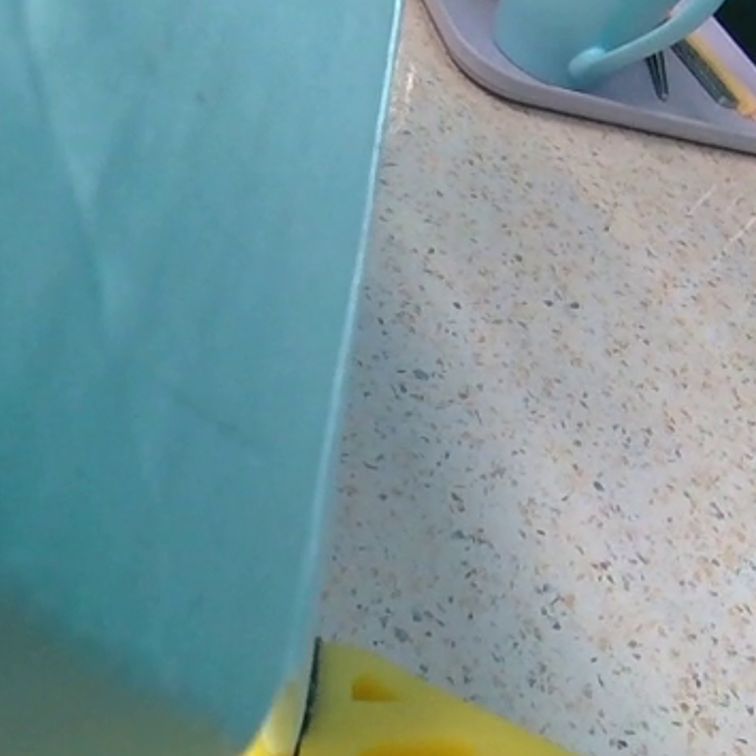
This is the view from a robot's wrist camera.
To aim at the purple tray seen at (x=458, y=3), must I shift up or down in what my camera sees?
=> It has to go up to point at the purple tray seen at (x=458, y=3).
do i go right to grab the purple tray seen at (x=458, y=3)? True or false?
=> True
